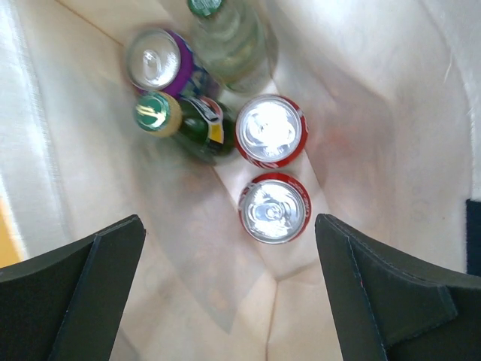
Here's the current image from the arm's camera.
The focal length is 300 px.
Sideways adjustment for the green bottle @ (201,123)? Left 26 mm
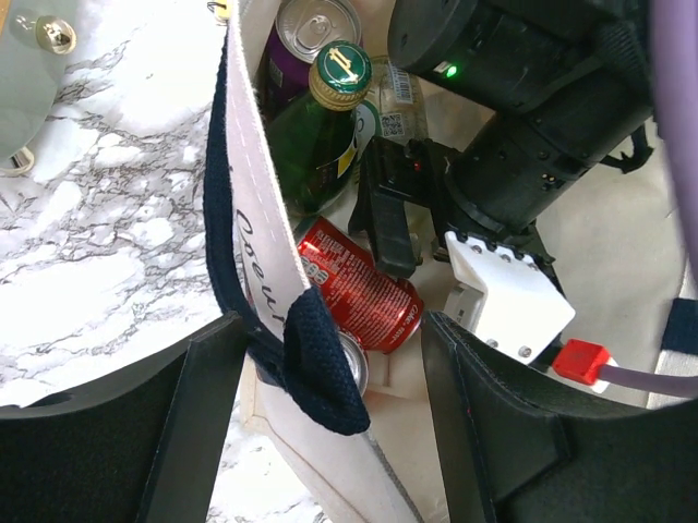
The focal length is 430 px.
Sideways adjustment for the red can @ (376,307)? Right 25 mm
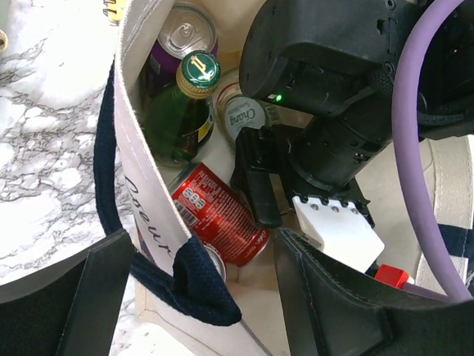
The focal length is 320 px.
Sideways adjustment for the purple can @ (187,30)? Left 17 mm
